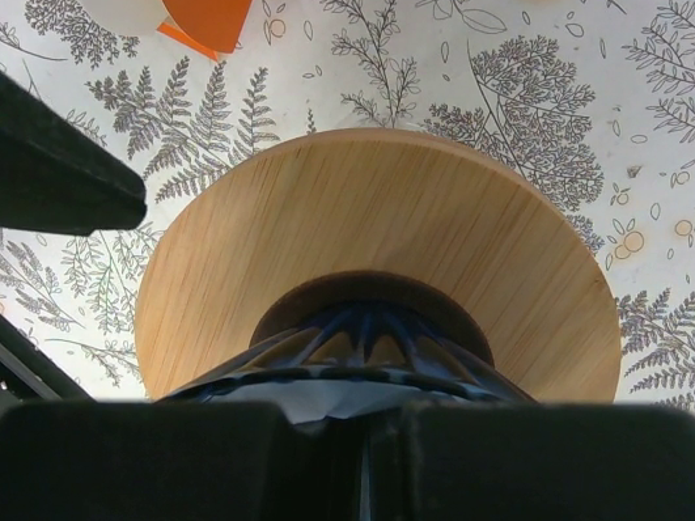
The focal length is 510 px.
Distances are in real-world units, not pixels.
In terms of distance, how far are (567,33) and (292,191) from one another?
0.576 feet

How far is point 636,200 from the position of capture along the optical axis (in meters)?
0.24

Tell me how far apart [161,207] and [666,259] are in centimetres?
26.6

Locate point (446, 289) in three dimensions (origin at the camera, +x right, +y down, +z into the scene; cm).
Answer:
(2.3, 0.7, 11.6)

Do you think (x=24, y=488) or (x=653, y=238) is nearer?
(x=24, y=488)

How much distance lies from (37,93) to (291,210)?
0.22 meters

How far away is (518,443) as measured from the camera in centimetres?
3.2

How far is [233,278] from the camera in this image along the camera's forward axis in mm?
120

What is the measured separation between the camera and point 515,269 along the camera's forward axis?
0.11m

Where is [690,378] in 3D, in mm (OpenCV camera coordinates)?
(196, 68, 283)

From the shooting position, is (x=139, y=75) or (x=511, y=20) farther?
(x=139, y=75)

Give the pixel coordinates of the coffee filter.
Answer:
[325, 398]

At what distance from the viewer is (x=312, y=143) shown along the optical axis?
10.5 cm

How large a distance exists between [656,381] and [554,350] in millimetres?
215

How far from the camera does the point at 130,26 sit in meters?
0.19

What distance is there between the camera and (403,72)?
23.3cm

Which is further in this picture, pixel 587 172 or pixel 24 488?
pixel 587 172

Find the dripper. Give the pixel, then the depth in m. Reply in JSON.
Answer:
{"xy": [377, 216], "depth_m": 0.109}

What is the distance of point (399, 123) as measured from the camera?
0.24m
